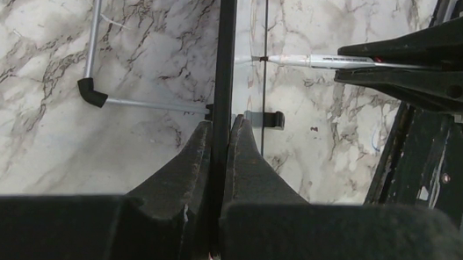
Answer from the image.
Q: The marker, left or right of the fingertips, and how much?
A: right: 2.2 in
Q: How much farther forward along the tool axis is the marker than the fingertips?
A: 4.0 in
